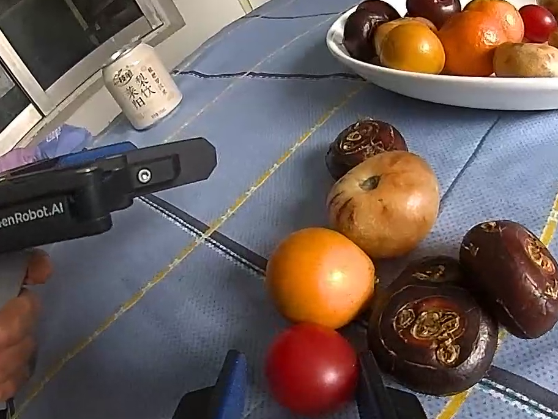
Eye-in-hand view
Q1. If motion from the red tomato near (311, 366)'s position to the dark brown fruit near (512, 272)'s position continued one more equal step, would it end up to the left or right of the dark brown fruit near (512, 272)?
A1. Right

Q2. Would it be false to say the red tomato near (311, 366) is to the left of the dark brown fruit near (512, 272) from the camera's view?
A2. No

